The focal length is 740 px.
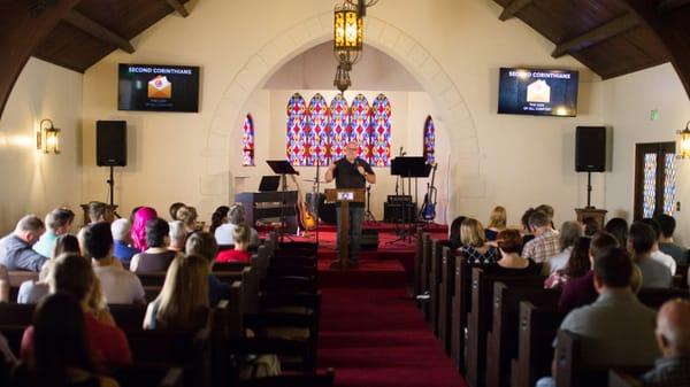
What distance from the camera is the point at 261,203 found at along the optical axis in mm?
11414

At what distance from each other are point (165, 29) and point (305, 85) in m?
3.71

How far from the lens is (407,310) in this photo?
7504 mm

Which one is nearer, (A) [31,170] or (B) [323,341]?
(B) [323,341]

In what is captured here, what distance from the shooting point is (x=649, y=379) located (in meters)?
2.26

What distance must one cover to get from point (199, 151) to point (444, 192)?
4746 mm

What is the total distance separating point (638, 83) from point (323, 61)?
594 centimetres

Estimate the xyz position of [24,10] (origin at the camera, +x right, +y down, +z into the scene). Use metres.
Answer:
(-3.01, -1.72, 6.91)

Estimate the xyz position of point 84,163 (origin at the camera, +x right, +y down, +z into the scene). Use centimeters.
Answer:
(-382, -44, 1078)

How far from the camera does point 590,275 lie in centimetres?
365

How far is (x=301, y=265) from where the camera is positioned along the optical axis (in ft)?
21.6

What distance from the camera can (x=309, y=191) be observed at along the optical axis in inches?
610

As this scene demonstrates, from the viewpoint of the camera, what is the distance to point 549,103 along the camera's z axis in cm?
1091

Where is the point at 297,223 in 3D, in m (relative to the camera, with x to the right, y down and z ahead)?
(-0.79, 0.50, 12.20)

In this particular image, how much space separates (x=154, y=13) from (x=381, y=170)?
21.6 ft

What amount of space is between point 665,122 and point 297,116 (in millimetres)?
8138

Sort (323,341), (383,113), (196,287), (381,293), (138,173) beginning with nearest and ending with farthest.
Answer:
(196,287)
(323,341)
(381,293)
(138,173)
(383,113)

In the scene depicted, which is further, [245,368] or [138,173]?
[138,173]

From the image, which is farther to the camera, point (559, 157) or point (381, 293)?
point (559, 157)

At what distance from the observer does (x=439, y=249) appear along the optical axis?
21.8 feet

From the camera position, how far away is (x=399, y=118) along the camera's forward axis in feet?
51.7

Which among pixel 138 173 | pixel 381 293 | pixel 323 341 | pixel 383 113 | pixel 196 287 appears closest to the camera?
pixel 196 287

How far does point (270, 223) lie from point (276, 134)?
387 centimetres
